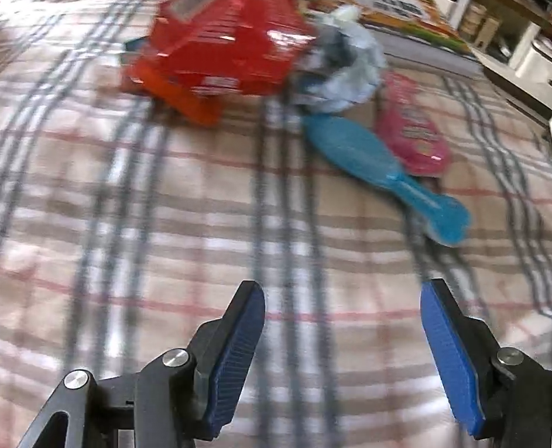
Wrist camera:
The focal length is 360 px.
### Could you estimate how far the wadded pale blue wrapper at 349,58 is from the camera (cm)? Use a full sentence.
The depth of the wadded pale blue wrapper at 349,58 is 17.1 centimetres.

### Less than 28 centimetres between the lens and the crumpled glossy red snack bag at 226,41?
yes

### Point 449,4 vs the smooth turquoise bone-handled plastic brush at 384,169: how much deeper into the scene is the first (cm)? Use a full sentence.
Point 449,4 is farther from the camera than the smooth turquoise bone-handled plastic brush at 384,169 by 108.6 centimetres.

### Who's closer to the camera, the flat pink packet at 410,129 or point 137,306? Use a full sentence.
Depth-wise, of the flat pink packet at 410,129 and point 137,306, the nearer is point 137,306.

### From the camera, how far is the soft plaid-quilted tabletop at 44,205 (cm)? Use a full sentence.
By my estimate, the soft plaid-quilted tabletop at 44,205 is 15.4 centimetres from the camera.

